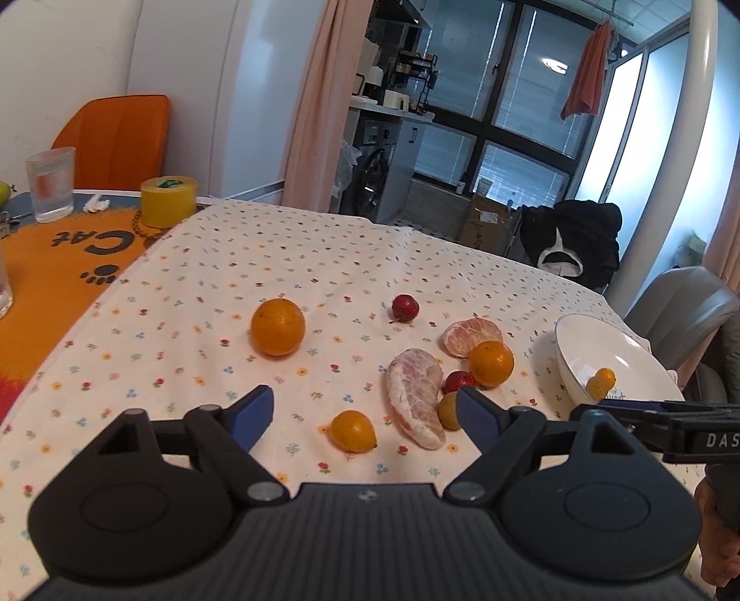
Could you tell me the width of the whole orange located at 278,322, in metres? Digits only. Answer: 0.04
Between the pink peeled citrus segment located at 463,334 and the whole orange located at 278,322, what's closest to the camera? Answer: whole orange
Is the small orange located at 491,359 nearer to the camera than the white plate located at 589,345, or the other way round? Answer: small orange
